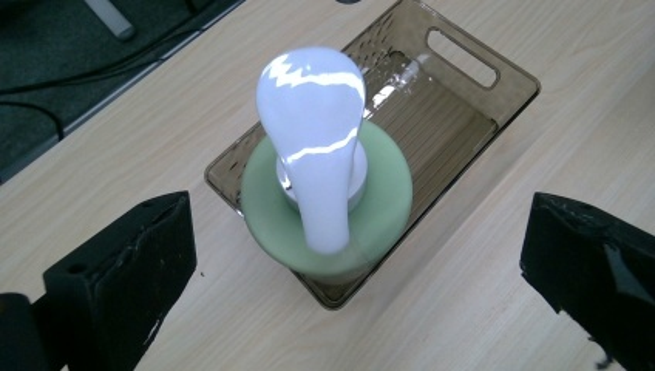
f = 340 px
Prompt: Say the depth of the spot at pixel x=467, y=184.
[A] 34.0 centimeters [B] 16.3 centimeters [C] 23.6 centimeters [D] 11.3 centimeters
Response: [A]

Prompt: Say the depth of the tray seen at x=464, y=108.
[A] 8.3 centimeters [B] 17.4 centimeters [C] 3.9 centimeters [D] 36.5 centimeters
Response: [D]

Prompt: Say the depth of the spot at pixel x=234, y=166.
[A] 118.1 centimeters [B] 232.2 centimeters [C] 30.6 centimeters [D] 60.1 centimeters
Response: [C]

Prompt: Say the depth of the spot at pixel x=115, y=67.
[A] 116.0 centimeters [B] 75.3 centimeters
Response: [A]

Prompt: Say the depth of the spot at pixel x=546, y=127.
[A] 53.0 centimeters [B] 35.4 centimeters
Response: [B]

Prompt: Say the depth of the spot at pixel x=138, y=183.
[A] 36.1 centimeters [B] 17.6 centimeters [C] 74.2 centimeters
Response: [A]

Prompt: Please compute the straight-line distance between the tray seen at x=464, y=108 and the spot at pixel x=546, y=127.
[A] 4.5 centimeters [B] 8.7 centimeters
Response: [B]

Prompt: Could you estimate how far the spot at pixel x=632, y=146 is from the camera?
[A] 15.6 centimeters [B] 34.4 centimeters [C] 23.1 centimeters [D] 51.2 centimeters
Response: [B]

